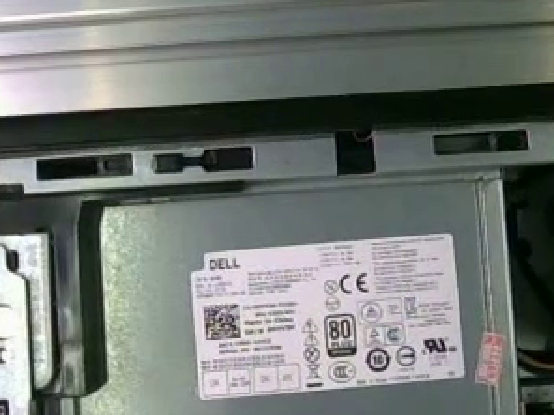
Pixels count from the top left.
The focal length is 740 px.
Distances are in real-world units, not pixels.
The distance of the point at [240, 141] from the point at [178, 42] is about 7.6 inches.
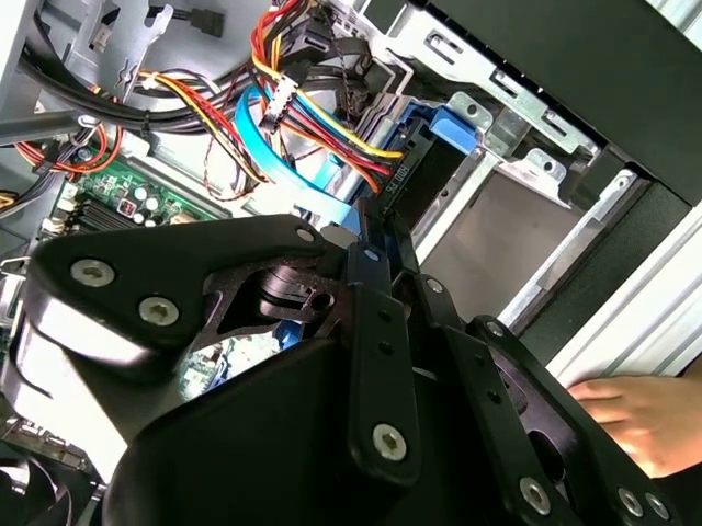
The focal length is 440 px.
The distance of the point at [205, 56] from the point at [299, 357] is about 10.5 inches.
